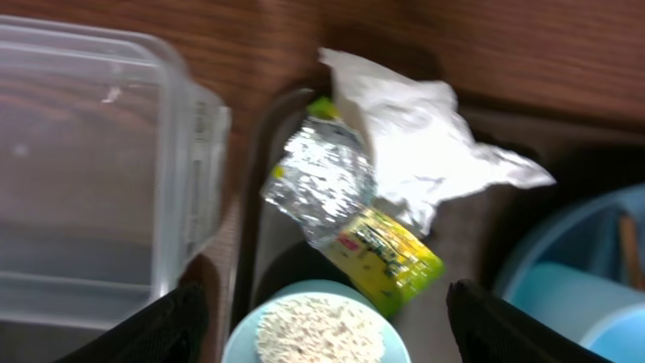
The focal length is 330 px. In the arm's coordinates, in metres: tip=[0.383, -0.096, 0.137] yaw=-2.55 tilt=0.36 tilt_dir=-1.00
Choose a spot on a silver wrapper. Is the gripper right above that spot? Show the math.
Silver wrapper: at (318, 186)
Going straight down, the gripper lands at: (322, 213)
Offset right in the picture ≈ -0.002 m
Offset up in the picture ≈ 0.020 m
Picture right, in the arm's axes = (cos(yaw), sin(yaw)) = (cos(-2.55), sin(-2.55)) = (-0.830, -0.558)
Picture up, in the arm's axes = (-sin(yaw), cos(yaw)) = (0.558, -0.830)
Move = offset right × picture right + offset up × picture up = -0.002 × (-0.830, -0.558) + 0.020 × (0.558, -0.830) = (0.013, -0.015) m
Goal = tip + move = (0.383, -0.096) + (0.013, -0.015) = (0.396, -0.111) m
Distance to move = √(0.013² + (-0.015)²) = 0.01985 m
Lined up (within 0.02 m)? 0.01985 < 0.02, so yes
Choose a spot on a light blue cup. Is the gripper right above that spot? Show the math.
Light blue cup: at (245, 333)
Going straight down, the gripper lands at: (322, 213)
Offset right in the picture ≈ -0.052 m
Offset up in the picture ≈ -0.081 m
Picture right, in the arm's axes = (cos(yaw), sin(yaw)) = (cos(-2.55), sin(-2.55)) = (-0.830, -0.558)
Picture up, in the arm's axes = (-sin(yaw), cos(yaw)) = (0.558, -0.830)
Move = offset right × picture right + offset up × picture up = -0.052 × (-0.830, -0.558) + (-0.081) × (0.558, -0.830) = (-0.002, 0.096) m
Goal = tip + move = (0.383, -0.096) + (-0.002, 0.096) = (0.381, 0.000) m
Distance to move = √((-0.002)² + 0.096²) = 0.096 m
Lined up (within 0.02 m)? 0.096 ≥ 0.02, so no
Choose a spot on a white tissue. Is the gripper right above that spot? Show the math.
White tissue: at (433, 165)
Going straight down, the gripper lands at: (322, 213)
Offset right in the picture ≈ 0.073 m
Offset up in the picture ≈ 0.034 m
Picture right, in the arm's axes = (cos(yaw), sin(yaw)) = (cos(-2.55), sin(-2.55)) = (-0.830, -0.558)
Picture up, in the arm's axes = (-sin(yaw), cos(yaw)) = (0.558, -0.830)
Move = offset right × picture right + offset up × picture up = 0.073 × (-0.830, -0.558) + 0.034 × (0.558, -0.830) = (-0.042, -0.069) m
Goal = tip + move = (0.383, -0.096) + (-0.042, -0.069) = (0.341, -0.165) m
Distance to move = √((-0.042)² + (-0.069)²) = 0.081 m
Lined up (within 0.02 m)? 0.081 ≥ 0.02, so no
